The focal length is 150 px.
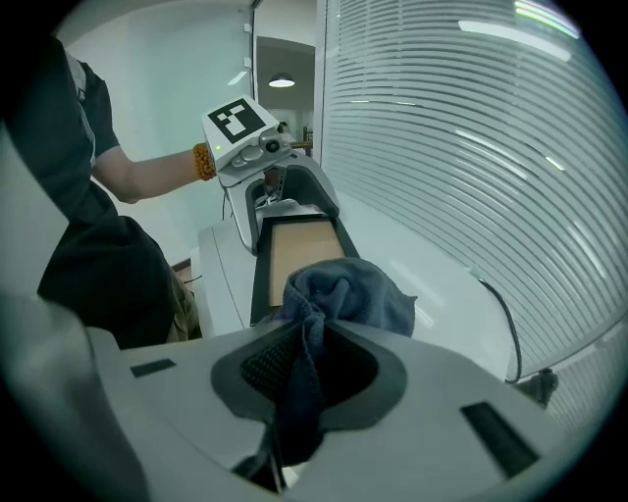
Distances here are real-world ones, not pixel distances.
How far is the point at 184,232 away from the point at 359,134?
5.054ft

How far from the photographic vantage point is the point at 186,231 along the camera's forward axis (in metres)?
1.112

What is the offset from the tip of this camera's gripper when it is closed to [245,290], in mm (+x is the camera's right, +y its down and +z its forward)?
(-63, -8, 32)

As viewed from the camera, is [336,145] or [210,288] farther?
[336,145]

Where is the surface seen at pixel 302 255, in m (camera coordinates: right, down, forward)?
(-0.014, 0.009, 0.165)

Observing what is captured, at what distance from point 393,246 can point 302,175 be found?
159 millimetres

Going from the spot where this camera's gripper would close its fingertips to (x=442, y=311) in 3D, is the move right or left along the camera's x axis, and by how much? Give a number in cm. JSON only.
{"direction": "right", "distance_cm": 13.9}

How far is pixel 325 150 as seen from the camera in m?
0.529

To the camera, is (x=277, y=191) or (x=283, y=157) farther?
(x=277, y=191)

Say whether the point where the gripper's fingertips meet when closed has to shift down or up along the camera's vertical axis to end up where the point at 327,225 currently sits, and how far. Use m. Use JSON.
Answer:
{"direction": "up", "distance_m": 0.082}

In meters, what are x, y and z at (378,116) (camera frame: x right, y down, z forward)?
(0.181, -0.373, 0.318)

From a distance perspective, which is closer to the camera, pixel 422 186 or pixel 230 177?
pixel 230 177

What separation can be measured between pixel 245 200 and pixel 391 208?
412 mm

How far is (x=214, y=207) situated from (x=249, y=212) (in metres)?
1.299

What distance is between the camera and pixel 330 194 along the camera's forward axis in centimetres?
19.0

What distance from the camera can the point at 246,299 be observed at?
0.132 metres

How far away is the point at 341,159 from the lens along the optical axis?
0.488m

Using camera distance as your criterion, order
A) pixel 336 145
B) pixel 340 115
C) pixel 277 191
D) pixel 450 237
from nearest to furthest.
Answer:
pixel 277 191 → pixel 450 237 → pixel 340 115 → pixel 336 145

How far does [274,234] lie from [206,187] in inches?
49.65

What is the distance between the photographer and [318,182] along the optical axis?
0.612ft

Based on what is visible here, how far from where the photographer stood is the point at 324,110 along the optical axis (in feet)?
1.421

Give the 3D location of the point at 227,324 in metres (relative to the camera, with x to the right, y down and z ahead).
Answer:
(-0.080, 0.070, 0.114)

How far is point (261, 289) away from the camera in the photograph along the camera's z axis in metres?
0.136

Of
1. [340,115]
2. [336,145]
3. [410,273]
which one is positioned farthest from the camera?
[336,145]

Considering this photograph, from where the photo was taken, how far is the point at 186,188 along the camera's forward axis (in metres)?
0.920

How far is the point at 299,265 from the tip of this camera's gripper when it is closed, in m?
0.059

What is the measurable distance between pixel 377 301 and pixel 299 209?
0.633ft
